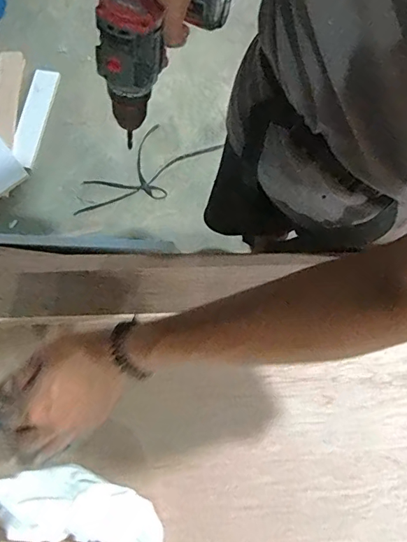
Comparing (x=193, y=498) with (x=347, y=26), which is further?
(x=193, y=498)

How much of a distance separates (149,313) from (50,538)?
241mm

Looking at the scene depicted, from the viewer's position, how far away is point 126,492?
0.47 m

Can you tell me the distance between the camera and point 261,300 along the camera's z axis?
0.34m

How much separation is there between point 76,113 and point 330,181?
1508mm

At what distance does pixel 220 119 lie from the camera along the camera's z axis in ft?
5.28

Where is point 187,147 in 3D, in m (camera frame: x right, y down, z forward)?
(-0.059, -0.464, 1.608)

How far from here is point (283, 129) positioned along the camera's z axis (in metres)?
0.41

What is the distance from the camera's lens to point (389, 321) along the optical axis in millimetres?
275

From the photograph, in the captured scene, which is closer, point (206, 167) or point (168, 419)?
point (168, 419)

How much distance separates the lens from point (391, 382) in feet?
1.70

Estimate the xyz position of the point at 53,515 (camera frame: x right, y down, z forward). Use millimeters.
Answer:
(-150, 243, 445)

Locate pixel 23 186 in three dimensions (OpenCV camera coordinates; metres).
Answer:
(-0.657, -0.310, 1.573)

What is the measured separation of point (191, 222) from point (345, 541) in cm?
114.9

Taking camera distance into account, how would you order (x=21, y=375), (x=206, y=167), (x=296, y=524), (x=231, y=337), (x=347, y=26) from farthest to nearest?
1. (x=206, y=167)
2. (x=296, y=524)
3. (x=21, y=375)
4. (x=231, y=337)
5. (x=347, y=26)

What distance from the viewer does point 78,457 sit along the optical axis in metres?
0.50

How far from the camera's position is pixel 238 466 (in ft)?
1.62

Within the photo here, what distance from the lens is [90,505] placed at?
455mm

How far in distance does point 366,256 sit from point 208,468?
32.1 cm

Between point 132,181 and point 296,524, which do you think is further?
point 132,181

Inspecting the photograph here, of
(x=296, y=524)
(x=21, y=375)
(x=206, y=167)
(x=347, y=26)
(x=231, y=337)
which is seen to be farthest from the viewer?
(x=206, y=167)

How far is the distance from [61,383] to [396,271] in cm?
28.7

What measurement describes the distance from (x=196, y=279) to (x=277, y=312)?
0.16 metres
